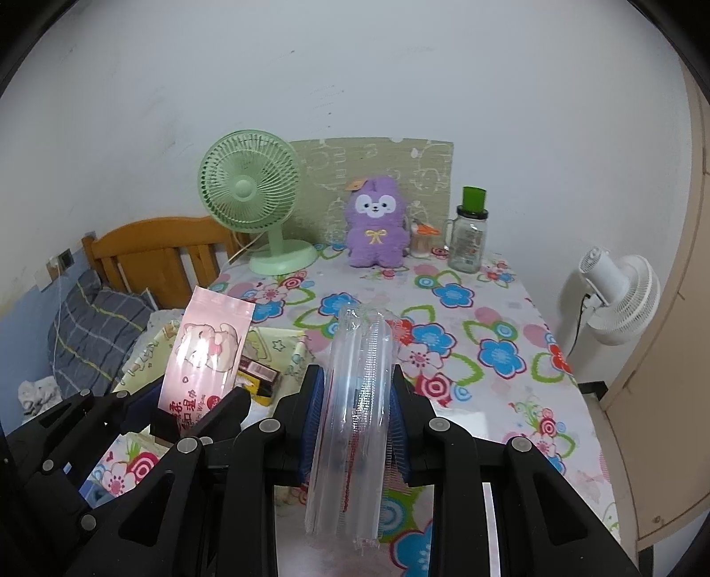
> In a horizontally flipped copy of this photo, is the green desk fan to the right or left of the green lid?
Right.
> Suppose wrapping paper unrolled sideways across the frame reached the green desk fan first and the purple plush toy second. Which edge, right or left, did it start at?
Left.
